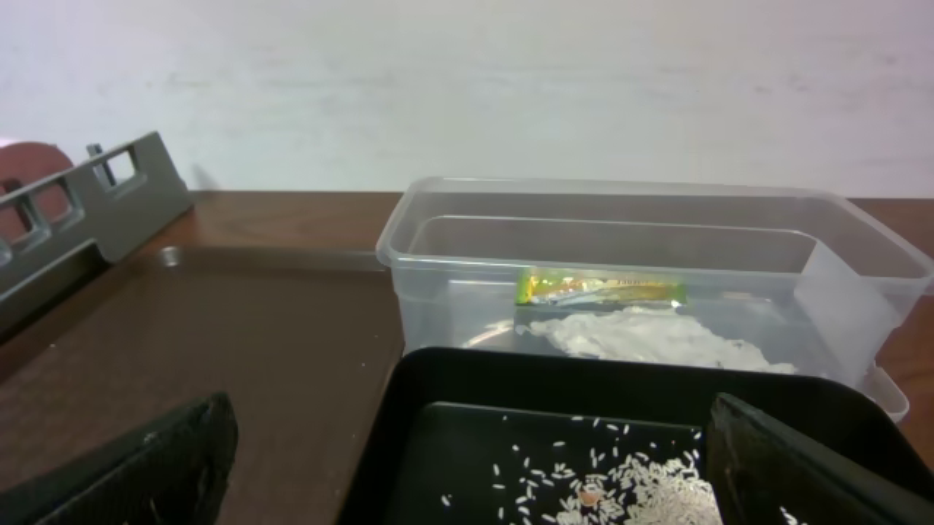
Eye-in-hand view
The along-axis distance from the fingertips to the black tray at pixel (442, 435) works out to 14.7cm.
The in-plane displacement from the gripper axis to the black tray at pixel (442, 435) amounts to 1.3cm left and 14.7cm down.
